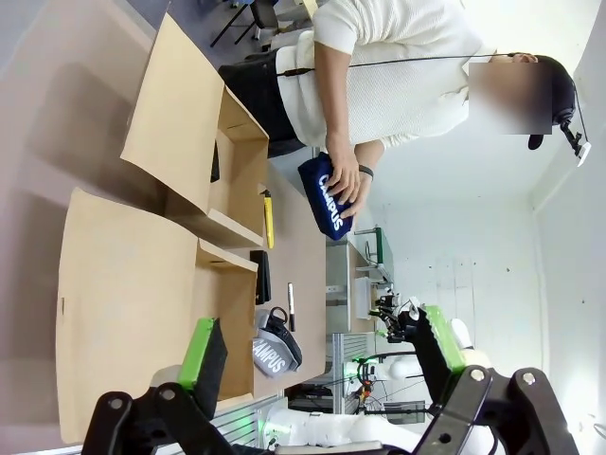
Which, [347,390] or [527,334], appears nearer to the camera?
[347,390]

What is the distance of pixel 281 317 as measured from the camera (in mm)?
892

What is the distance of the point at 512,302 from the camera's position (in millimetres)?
3022

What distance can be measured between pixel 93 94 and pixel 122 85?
0.202ft

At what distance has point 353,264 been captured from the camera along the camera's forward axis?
223.6cm

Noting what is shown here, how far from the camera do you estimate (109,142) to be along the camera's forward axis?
1.329 feet

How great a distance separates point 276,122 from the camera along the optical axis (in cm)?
91.5

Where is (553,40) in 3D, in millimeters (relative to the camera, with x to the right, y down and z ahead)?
(1791, -1374, 1696)

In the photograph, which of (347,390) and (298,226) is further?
(347,390)

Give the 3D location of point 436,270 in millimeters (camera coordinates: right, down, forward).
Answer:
(1399, 400, 3417)

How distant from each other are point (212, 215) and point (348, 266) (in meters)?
1.740

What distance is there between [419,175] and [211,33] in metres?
2.365

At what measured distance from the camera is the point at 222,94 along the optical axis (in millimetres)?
527

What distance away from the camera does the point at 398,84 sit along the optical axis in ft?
2.539

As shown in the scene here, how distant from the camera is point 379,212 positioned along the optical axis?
3851mm

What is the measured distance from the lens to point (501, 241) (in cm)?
326.2

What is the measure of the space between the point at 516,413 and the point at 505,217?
390.3cm

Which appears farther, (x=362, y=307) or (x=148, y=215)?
(x=362, y=307)

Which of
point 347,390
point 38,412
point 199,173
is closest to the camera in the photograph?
point 38,412

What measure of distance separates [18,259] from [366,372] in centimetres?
215.2

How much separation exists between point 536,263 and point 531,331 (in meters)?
0.724

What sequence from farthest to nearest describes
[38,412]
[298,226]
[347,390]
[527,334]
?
1. [527,334]
2. [347,390]
3. [298,226]
4. [38,412]

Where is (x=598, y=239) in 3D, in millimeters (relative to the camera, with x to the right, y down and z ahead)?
(2251, 52, 1913)
